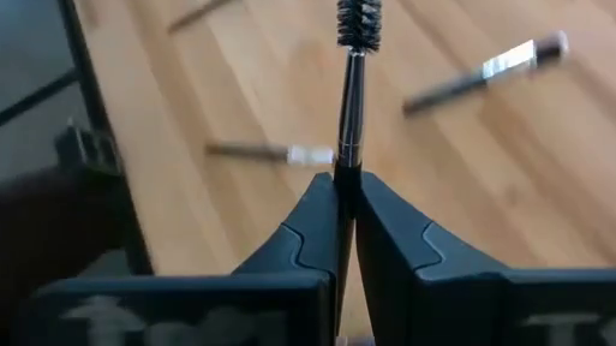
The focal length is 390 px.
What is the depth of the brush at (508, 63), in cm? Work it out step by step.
True size ≈ 14.6 cm
Opposite edges: (406, 101), (566, 42)
Apparent size = √((566 − 406)² + (101 − 42)²) = 171 px
Distance = focal length × true size / apparent size = 390 × 14.6 / 171 = 33.3 cm
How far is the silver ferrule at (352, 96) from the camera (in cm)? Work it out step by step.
True size ≈ 3.0 cm
Opposite edges: (348, 166), (356, 50)
Apparent size = √((356 − 348)² + (166 − 50)²) = 116 px
Distance = focal length × true size / apparent size = 390 × 3.0 / 116 = 10.1 cm
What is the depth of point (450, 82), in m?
0.345
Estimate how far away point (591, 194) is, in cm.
28.8
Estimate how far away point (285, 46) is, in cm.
39.8
